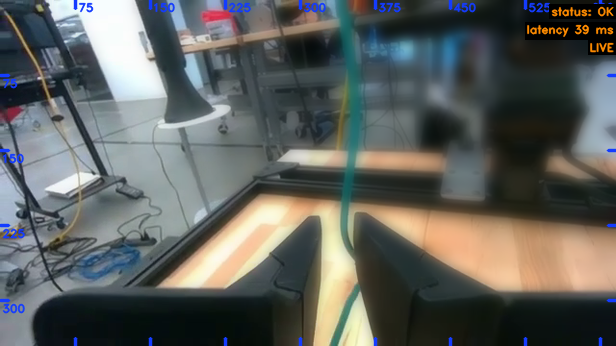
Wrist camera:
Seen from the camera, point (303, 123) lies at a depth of 2.87 meters.
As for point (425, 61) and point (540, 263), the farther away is point (425, 61).
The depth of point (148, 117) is 4.39 meters.
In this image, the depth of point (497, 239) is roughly 0.33 meters.
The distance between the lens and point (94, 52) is 4.96 meters.
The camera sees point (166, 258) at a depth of 0.37 meters.
